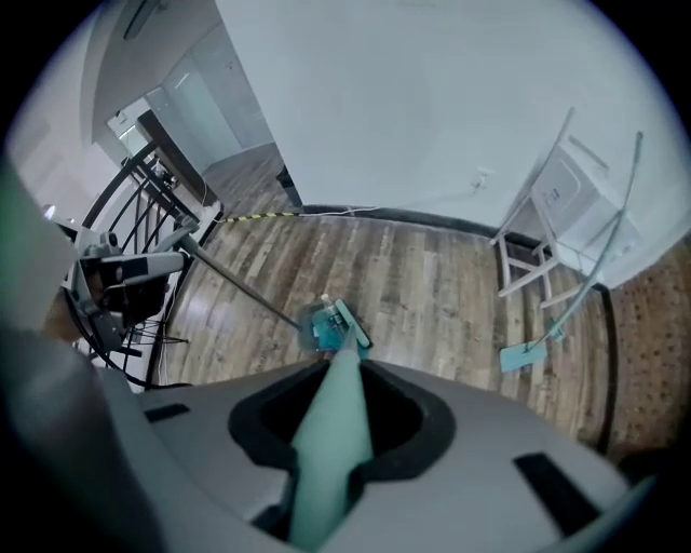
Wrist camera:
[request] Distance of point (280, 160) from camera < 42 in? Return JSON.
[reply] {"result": false}
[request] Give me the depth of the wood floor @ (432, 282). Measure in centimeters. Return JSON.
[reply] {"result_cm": 79.4}
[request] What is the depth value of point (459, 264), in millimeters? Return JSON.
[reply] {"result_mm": 807}
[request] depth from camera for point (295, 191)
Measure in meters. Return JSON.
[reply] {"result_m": 1.045}
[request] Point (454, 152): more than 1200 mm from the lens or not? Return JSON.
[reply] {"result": false}
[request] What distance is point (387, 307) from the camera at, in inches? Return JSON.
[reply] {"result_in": 30.8}
